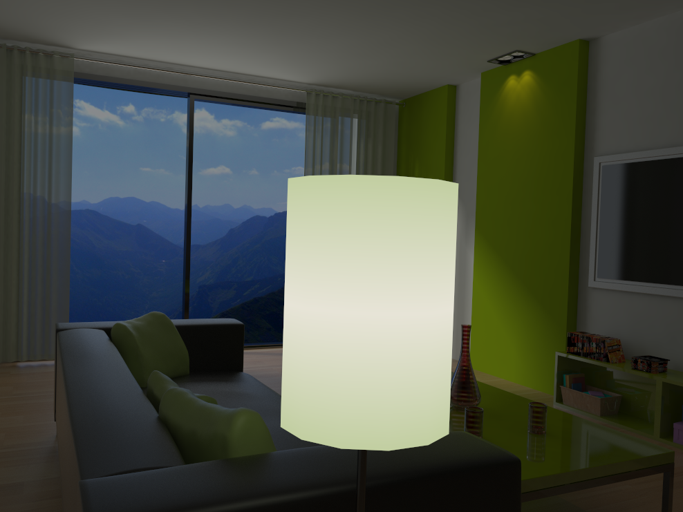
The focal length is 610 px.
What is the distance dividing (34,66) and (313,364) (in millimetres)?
5105

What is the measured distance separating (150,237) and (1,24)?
7.25 m

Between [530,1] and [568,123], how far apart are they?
3.52ft

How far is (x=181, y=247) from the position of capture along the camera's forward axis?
11.8 meters

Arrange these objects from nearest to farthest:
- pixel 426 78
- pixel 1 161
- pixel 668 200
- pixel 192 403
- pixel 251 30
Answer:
pixel 192 403 < pixel 668 200 < pixel 251 30 < pixel 1 161 < pixel 426 78

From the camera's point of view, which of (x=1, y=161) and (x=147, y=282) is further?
(x=147, y=282)

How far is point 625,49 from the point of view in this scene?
13.8ft

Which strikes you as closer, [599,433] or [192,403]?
[192,403]

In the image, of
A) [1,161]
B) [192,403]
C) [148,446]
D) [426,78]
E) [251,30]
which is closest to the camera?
[148,446]

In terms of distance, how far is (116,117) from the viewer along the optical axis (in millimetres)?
11212

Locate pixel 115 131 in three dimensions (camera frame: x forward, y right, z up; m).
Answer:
(11.21, -4.15, 2.28)

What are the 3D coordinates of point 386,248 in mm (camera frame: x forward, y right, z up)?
(876, 64, 11)

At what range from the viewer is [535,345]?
479cm

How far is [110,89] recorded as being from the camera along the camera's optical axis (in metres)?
11.1

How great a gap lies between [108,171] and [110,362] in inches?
378

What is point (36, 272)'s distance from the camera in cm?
506

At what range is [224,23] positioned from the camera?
437 cm

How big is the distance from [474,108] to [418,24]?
5.23 feet

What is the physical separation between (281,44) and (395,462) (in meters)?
4.05

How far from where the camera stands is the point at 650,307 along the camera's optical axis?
4009mm

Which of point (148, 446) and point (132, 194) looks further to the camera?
point (132, 194)

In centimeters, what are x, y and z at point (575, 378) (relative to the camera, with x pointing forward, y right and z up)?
(430, 164, -86)

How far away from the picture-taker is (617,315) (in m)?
4.23
